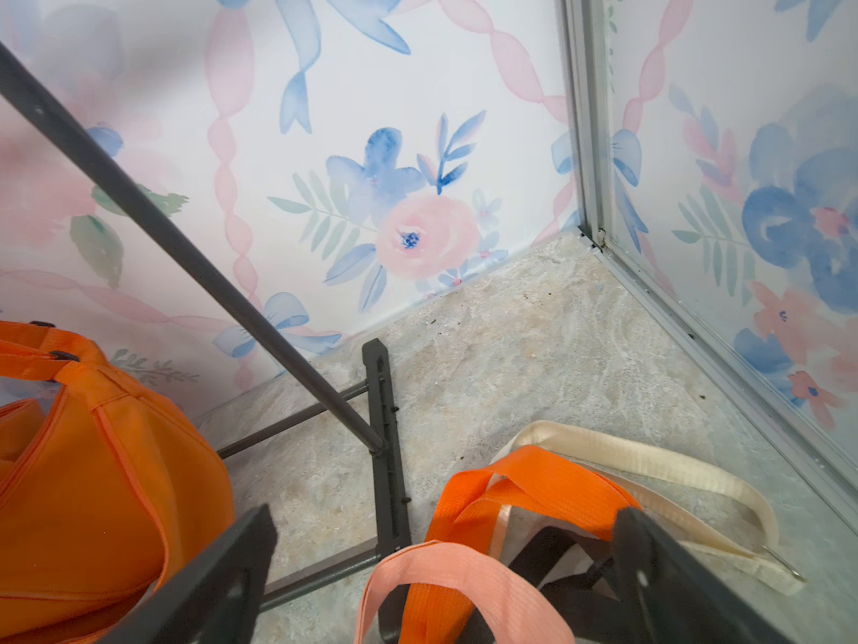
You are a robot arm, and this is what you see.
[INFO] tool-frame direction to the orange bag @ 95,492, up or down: down
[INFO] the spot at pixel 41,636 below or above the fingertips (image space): below
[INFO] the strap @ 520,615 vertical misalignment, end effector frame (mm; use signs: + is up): -189
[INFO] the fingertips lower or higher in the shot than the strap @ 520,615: higher
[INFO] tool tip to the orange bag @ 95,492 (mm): 438
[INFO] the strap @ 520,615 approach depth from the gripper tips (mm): 74
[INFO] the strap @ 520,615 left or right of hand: right
